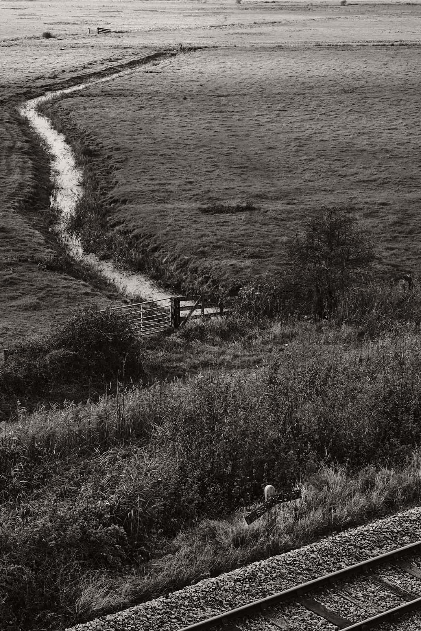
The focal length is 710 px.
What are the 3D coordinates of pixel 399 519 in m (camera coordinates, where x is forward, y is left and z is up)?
(12.79, -3.39, -3.66)

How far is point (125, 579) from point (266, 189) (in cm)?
3672

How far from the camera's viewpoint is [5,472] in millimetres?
14370

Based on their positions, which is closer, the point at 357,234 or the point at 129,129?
the point at 357,234

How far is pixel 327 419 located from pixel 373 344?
6.57 meters

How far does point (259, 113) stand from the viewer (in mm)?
65949

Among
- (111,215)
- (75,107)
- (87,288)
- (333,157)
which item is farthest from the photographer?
(75,107)

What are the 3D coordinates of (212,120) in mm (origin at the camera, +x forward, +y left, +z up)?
(63728, -189, 17496)

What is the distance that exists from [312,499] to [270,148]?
4475 cm

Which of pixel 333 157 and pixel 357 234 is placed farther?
pixel 333 157

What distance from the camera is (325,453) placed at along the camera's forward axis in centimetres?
1538

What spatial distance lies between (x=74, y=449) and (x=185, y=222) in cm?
2537

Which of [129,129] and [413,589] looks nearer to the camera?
[413,589]

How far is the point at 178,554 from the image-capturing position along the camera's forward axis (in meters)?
11.9

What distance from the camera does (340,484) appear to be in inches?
547

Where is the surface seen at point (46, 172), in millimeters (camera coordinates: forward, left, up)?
(50882, 11774, 10287)

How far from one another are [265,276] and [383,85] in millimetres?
53299

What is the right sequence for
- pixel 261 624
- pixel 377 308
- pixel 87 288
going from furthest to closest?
pixel 87 288
pixel 377 308
pixel 261 624

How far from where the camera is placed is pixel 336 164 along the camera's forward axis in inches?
1997

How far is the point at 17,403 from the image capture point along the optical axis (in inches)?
709

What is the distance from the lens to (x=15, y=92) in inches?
2987

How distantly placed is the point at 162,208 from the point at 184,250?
22.1ft

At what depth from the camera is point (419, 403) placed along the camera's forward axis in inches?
655
